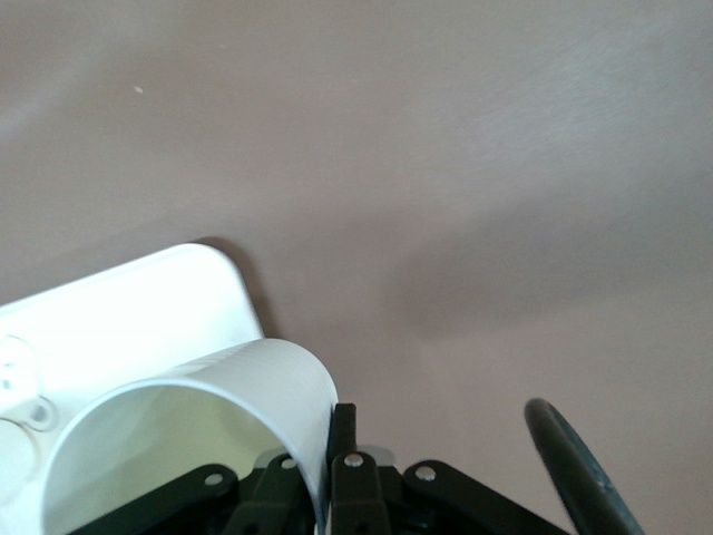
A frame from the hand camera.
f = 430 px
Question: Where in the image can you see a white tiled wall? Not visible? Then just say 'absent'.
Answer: absent

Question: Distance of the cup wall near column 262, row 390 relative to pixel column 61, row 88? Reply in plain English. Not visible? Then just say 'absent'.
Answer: The 3D distance between pixel column 61, row 88 and the cup wall near column 262, row 390 comes to 290 millimeters.

